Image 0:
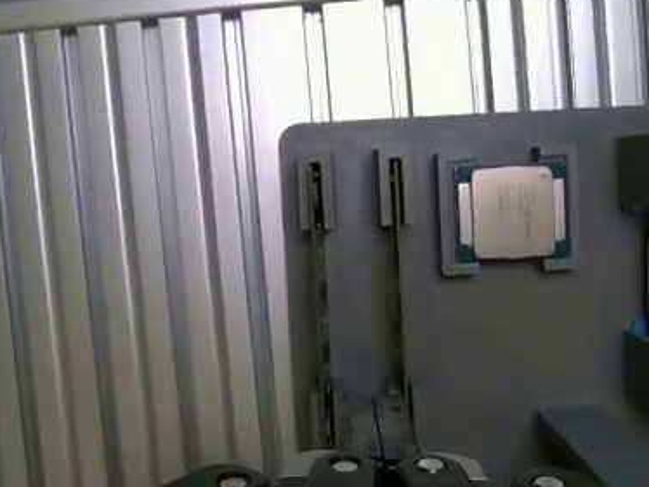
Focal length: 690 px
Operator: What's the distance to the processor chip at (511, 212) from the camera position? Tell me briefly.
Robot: I'd estimate 315 mm.
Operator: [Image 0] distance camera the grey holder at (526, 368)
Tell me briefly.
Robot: 335 mm, roughly.
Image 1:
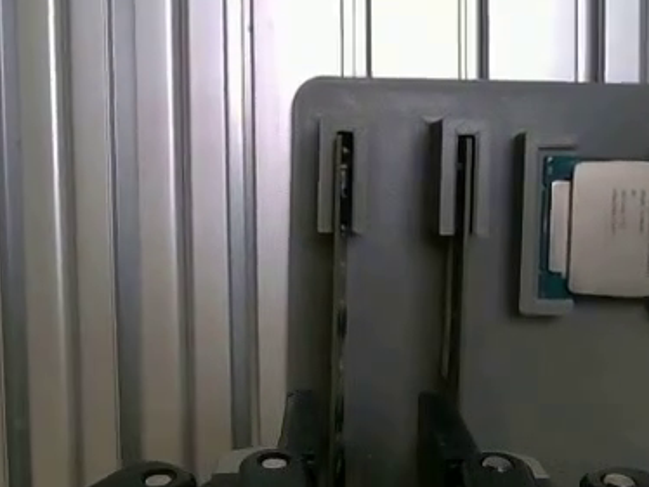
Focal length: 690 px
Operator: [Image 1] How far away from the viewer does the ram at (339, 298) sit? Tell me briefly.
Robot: It's 222 mm away.
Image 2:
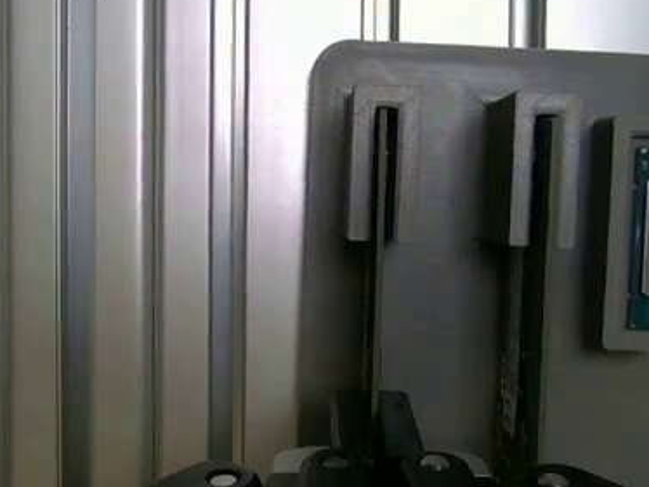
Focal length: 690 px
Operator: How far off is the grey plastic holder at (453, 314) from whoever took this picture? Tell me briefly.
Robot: The depth is 176 mm.
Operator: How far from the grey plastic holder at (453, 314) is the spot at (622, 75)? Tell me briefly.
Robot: That's roughly 76 mm.
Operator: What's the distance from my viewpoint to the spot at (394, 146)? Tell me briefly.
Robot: Its depth is about 154 mm.
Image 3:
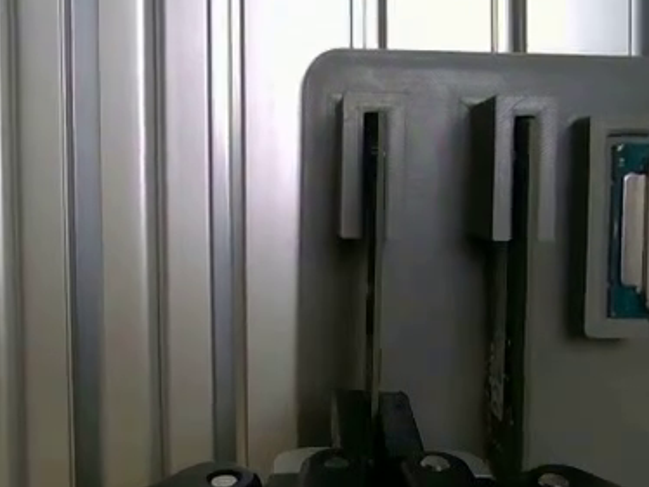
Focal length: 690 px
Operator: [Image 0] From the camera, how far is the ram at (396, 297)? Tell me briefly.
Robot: Estimated at 331 mm.
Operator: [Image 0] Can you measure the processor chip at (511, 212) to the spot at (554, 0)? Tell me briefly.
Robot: Roughly 111 mm.
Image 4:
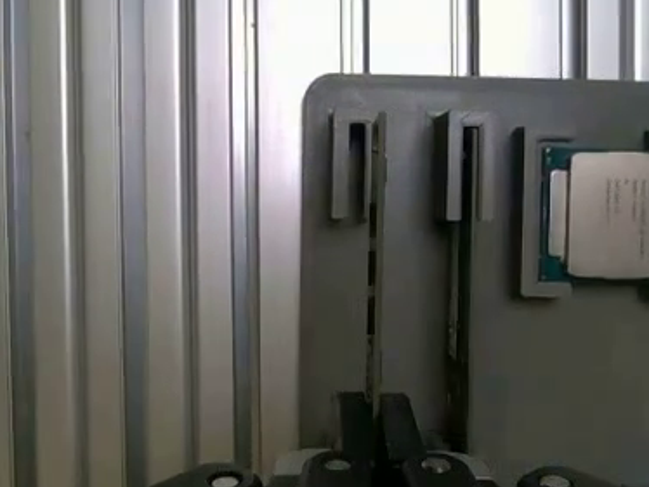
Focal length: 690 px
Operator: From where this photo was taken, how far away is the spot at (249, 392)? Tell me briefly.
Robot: Close to 245 mm.
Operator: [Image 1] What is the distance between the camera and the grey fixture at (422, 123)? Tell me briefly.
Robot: 225 mm, roughly.
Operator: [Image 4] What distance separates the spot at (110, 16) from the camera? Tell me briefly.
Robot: Close to 236 mm.
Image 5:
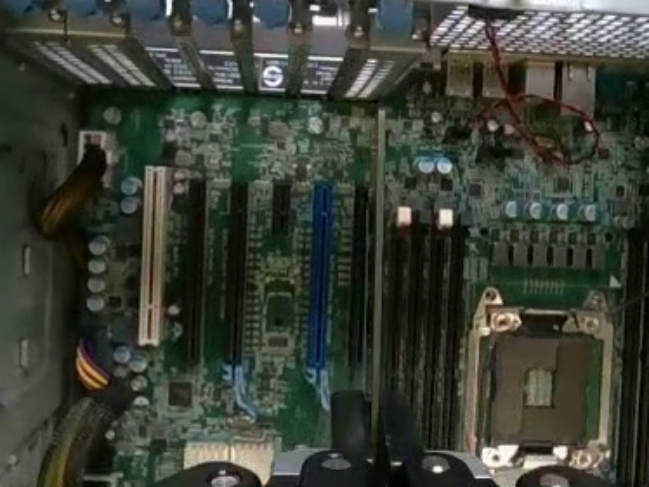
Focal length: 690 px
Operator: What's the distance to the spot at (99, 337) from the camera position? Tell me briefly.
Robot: 335 mm, roughly.
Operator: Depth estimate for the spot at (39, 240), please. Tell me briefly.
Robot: Depth: 296 mm.
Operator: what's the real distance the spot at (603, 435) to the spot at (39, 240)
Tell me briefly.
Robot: Straight line: 298 mm.
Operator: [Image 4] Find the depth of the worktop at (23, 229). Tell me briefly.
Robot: The camera is 240 mm from the worktop at (23, 229).
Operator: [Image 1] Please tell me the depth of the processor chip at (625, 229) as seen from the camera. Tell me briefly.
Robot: It's 213 mm away.
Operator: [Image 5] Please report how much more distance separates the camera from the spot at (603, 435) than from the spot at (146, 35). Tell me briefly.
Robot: by 129 mm
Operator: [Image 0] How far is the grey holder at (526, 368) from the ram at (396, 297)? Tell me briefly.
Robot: About 72 mm.
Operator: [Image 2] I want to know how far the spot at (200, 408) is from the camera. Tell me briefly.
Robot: 182 mm or so.
